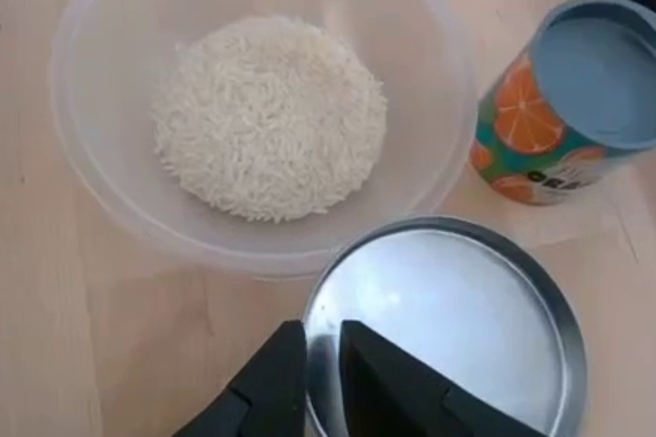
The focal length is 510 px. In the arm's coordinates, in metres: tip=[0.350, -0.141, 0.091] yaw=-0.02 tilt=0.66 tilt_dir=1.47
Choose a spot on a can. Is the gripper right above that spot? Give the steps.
Can: at (591, 101)
Spot straight below the gripper: (317, 360)
Gap right in the picture ≈ 0.110 m
Gap up in the picture ≈ 0.102 m
Picture right, in the arm's axes = (cos(yaw), sin(yaw)) = (cos(-0.02), sin(-0.02)) = (1.000, -0.020)
Picture up, in the arm's axes = (-sin(yaw), cos(yaw)) = (0.020, 1.000)
Move = gap right × picture right + gap up × picture up = 0.110 × (1.000, -0.020) + 0.102 × (0.020, 1.000) = (0.112, 0.100) m
Target = tip + move = (0.350, -0.141) + (0.112, 0.100) = (0.462, -0.041) m
Length of the move = √(0.112² + 0.100²) = 0.150 m
Lined up (within 0.02 m)? 0.150 ≥ 0.02, so no
